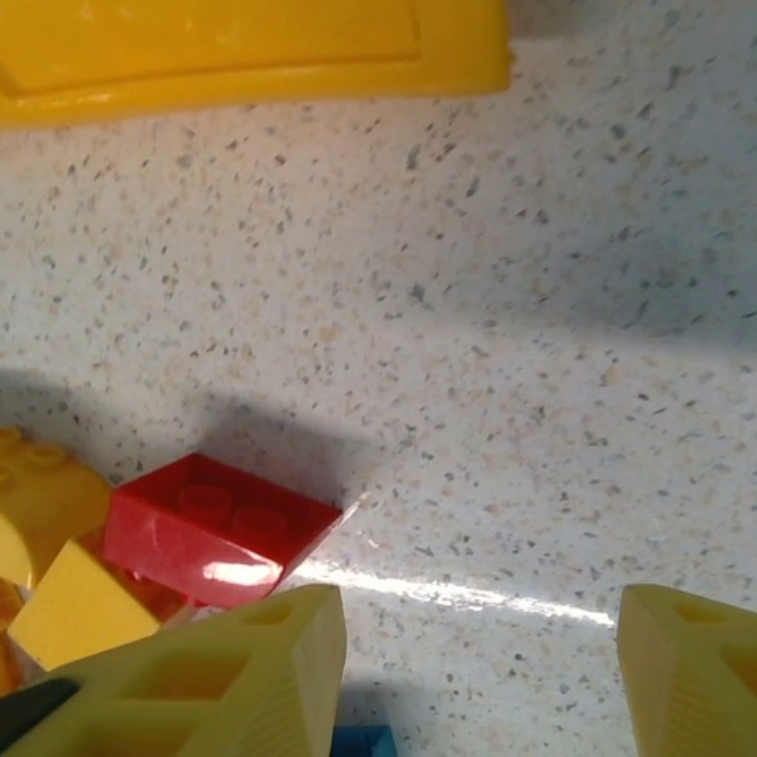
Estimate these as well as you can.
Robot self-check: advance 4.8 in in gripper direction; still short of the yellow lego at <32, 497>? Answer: No
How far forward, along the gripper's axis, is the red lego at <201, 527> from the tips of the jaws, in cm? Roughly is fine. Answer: 5 cm
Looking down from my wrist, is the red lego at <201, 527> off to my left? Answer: Yes
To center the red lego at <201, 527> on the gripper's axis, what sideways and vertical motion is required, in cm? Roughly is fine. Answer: Left 6 cm, down 2 cm
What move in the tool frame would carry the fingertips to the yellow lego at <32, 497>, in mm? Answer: Left 119 mm, down 27 mm, forward 65 mm
